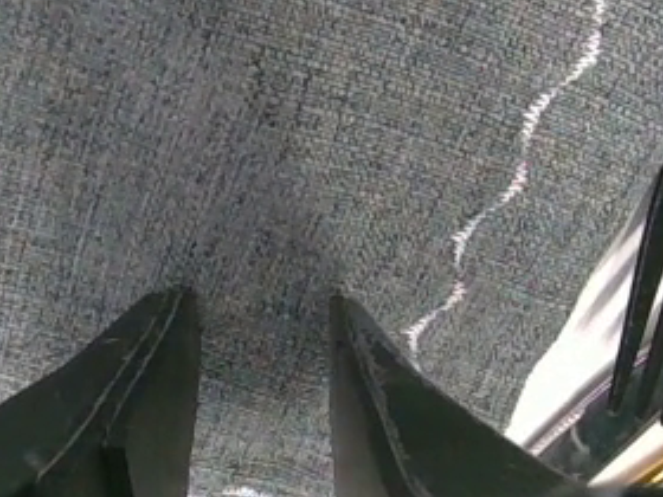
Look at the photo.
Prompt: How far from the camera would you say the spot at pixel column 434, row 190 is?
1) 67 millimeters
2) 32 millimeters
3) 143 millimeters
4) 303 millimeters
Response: 3

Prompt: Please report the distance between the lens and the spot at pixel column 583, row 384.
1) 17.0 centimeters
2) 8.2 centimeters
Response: 1

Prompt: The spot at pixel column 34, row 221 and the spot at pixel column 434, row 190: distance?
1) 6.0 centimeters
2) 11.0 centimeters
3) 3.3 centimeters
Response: 1

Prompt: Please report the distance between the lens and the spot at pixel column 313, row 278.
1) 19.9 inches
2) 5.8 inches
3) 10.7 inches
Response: 2

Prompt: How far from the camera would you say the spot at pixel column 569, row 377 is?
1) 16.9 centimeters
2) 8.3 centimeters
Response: 1

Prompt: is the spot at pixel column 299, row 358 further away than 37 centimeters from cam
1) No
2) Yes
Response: 1

